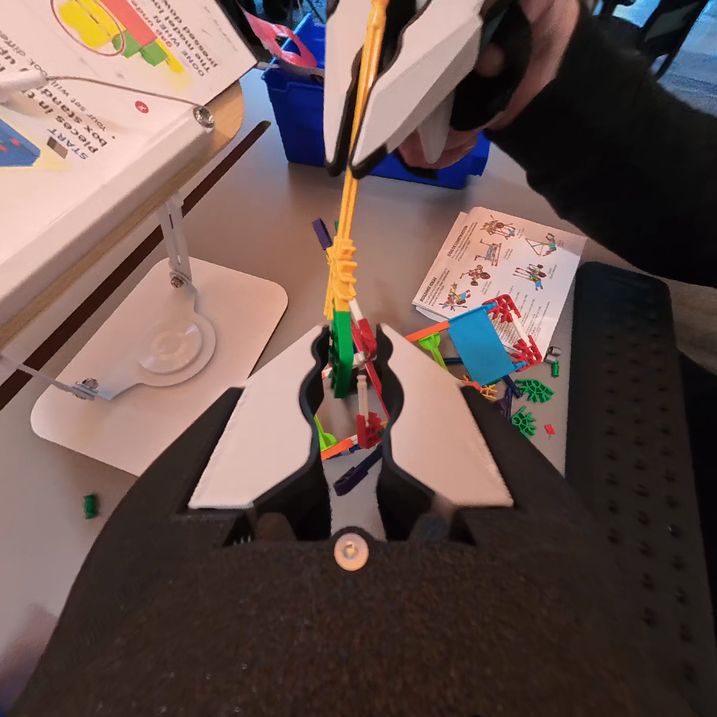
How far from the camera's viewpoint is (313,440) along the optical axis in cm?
7.6

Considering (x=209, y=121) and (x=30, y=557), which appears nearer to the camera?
(x=209, y=121)

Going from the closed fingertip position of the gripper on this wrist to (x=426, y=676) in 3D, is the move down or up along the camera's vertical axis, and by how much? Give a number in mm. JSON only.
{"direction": "down", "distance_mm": 57}

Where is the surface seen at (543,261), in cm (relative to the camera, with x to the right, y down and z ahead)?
(22.0, -11.5, 35.7)

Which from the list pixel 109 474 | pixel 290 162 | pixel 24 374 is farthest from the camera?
pixel 290 162

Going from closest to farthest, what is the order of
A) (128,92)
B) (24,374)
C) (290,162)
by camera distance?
(128,92), (24,374), (290,162)

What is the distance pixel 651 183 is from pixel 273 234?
374 millimetres

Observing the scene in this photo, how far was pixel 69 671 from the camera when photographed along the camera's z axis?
0.042 meters

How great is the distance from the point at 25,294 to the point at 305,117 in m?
0.391

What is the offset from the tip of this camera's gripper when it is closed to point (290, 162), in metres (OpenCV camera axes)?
(-0.103, -0.281, 0.303)

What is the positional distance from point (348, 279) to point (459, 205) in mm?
376

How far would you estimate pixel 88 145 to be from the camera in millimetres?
161

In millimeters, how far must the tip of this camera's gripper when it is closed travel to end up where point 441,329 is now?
107

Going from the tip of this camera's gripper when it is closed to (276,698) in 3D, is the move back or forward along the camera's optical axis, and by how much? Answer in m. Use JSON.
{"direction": "back", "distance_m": 0.114}

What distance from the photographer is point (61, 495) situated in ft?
0.810

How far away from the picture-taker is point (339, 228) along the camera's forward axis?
0.128 metres

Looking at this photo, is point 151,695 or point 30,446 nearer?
point 151,695

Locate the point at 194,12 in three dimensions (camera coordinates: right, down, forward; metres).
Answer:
(-0.109, -0.229, 0.199)

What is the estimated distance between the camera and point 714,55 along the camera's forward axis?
253.0cm

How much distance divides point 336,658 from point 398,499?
0.037 m

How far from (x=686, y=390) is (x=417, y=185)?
0.409 meters

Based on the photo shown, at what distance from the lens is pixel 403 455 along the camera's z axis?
0.238 feet

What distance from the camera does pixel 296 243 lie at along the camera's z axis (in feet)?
1.254

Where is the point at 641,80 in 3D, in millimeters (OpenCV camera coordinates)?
(191, -188, 203)

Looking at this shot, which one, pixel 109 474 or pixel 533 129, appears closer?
pixel 533 129

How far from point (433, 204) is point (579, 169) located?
21.0 centimetres

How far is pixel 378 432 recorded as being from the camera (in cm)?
20.0
